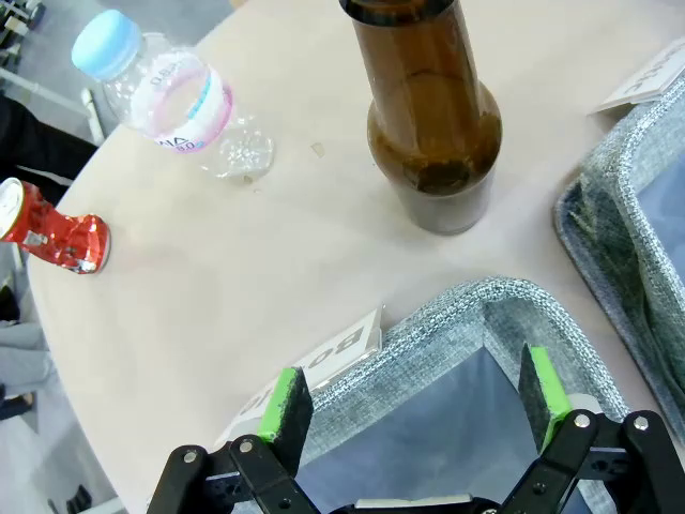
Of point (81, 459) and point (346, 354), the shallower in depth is point (346, 354).
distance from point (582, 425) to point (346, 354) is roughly 12.6 centimetres
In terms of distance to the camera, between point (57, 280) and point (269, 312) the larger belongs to point (57, 280).
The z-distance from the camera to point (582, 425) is 8.1 centimetres.
